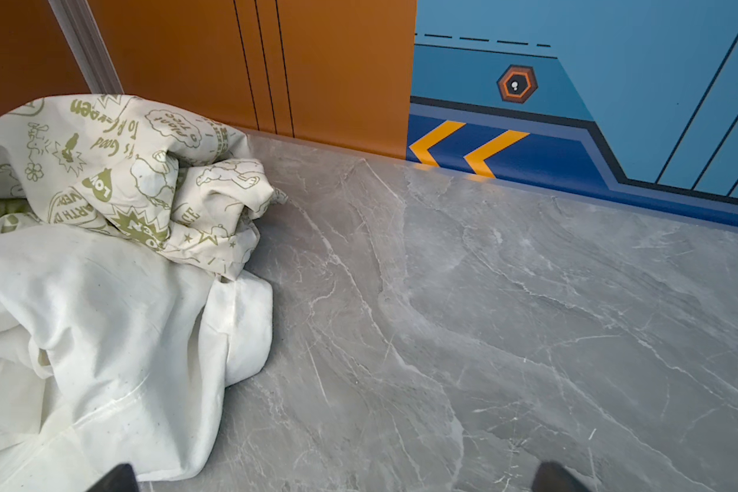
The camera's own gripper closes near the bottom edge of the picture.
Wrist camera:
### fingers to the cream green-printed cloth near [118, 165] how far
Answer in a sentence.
The distance separating the cream green-printed cloth from the fingertips is 0.309 meters.

